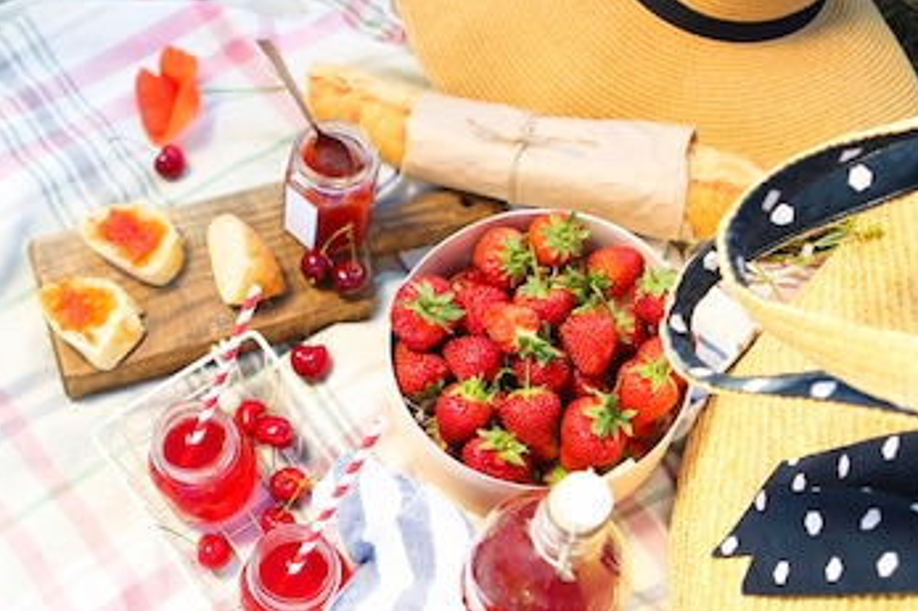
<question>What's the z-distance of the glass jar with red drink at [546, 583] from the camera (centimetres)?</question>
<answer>95.3 centimetres.</answer>
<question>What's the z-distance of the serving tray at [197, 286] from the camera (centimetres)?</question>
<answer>117.9 centimetres.</answer>
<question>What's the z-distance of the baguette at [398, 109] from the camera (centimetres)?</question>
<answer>119.5 centimetres.</answer>
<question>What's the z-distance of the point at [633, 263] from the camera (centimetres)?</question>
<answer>109.0 centimetres.</answer>
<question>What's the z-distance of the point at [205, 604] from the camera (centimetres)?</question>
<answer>111.1 centimetres.</answer>
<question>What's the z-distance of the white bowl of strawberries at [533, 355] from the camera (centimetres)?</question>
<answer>105.4 centimetres.</answer>
